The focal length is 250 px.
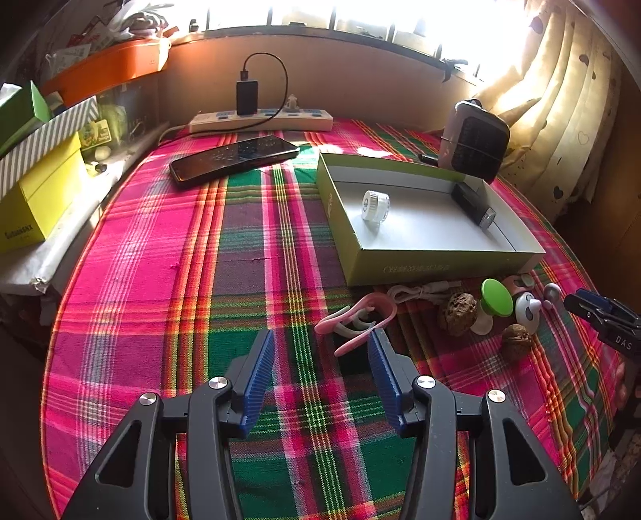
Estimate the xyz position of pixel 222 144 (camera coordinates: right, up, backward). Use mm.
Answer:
(-150, 195, -319)

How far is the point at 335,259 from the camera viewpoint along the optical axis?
188 millimetres

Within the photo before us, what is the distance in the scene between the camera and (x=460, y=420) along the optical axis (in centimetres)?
6.2

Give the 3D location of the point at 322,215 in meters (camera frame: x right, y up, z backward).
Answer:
(0.002, 0.052, -0.221)

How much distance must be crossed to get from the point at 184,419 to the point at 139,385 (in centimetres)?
7.8

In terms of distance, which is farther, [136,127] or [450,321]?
[136,127]

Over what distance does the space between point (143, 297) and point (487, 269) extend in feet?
0.914

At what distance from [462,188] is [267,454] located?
331 mm

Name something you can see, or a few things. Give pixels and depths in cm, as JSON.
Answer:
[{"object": "small heater", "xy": [474, 140], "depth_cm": 28.3}, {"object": "black phone", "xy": [234, 158], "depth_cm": 25.9}, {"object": "open green box", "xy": [436, 263], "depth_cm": 16.3}, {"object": "green-topped mushroom toy", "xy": [494, 300], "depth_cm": 14.3}, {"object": "pink clip", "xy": [356, 320], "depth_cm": 13.8}, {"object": "black bike light", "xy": [474, 206], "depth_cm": 24.9}]

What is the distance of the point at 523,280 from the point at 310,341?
0.661 feet

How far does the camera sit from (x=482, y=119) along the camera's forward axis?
0.843 feet

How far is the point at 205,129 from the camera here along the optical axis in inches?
13.16

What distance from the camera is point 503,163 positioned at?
1.703ft

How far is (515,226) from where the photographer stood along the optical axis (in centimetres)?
23.3

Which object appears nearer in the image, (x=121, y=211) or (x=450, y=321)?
(x=450, y=321)

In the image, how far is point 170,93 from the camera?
0.373m

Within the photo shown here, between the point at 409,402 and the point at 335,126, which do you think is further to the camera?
the point at 335,126

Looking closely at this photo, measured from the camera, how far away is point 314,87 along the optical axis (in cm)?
44.5
